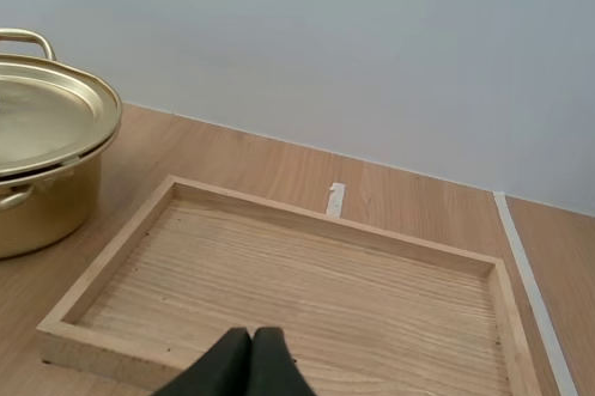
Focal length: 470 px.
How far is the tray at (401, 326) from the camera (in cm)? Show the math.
True span ~ 25.9 cm
Edges: (92, 265), (536, 381)
Apparent span = sqrt((536 - 92)**2 + (381 - 265)**2) = 459 px
Distance from the camera = focal length * true span / apparent span = 470 * 25.9 / 459 = 26.5 cm
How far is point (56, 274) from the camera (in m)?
0.284
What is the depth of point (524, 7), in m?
0.381
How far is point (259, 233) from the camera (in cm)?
33.9
